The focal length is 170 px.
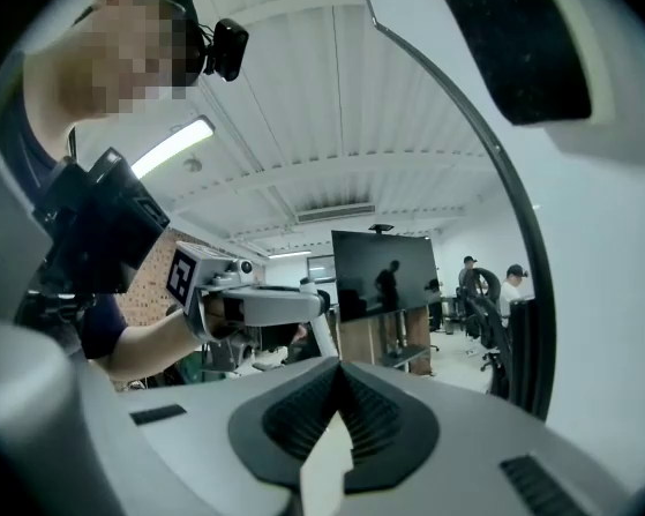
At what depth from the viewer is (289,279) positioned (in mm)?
4466

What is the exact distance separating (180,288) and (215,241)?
12.871ft

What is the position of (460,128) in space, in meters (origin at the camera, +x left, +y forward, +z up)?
(-1.619, 1.460, 1.603)

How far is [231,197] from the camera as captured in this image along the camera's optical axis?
8.782ft

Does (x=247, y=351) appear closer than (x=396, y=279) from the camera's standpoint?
Yes

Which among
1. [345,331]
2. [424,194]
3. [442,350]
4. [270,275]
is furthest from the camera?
[270,275]

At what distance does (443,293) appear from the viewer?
4293 mm

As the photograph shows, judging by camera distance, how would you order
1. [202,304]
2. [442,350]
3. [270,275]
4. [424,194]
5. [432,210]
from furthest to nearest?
[270,275]
[432,210]
[424,194]
[442,350]
[202,304]

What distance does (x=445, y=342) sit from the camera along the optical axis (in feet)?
8.854

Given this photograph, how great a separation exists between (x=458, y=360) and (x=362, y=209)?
2855mm

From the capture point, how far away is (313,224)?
318.3cm

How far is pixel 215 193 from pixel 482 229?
194.84 inches

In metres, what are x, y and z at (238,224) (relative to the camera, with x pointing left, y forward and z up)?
(1.816, 3.592, 0.726)

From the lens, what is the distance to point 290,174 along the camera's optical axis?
7.039 ft

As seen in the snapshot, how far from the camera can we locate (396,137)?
69.22 inches

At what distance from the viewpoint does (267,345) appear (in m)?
0.215

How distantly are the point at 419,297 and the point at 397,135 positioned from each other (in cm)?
185.4

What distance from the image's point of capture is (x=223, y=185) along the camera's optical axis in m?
2.289

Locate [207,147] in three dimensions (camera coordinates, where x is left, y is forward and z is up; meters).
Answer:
(1.338, 1.653, 1.270)

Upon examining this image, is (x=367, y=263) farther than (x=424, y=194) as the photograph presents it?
No

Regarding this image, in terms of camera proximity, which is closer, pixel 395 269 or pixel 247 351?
pixel 247 351

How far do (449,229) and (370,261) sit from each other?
13.437 ft

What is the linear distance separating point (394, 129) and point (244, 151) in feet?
5.750
